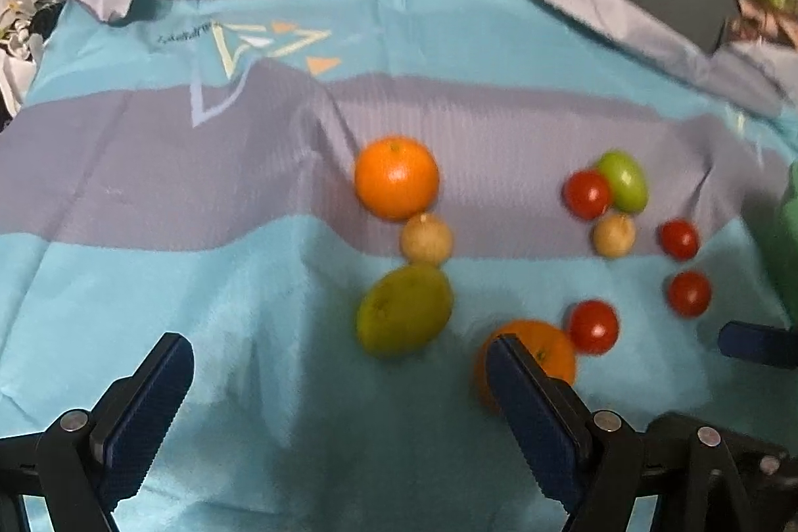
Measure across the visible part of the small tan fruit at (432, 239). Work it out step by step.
Actual span ~ 2.6 cm
Opposite edges: (399, 235), (453, 242)
Span in pixels = sqrt((453 - 399)**2 + (242 - 235)**2) = 54 px
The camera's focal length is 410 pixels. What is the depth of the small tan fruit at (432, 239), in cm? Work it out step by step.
Depth = focal length * actual span / span in pixels = 410 * 2.6 / 54 = 19.7 cm
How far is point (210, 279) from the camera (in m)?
0.185
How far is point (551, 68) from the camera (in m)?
0.340
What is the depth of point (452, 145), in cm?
23.8
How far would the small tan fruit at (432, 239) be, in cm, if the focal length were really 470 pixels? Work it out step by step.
Depth = focal length * actual span / span in pixels = 470 * 2.6 / 54 = 22.6 cm
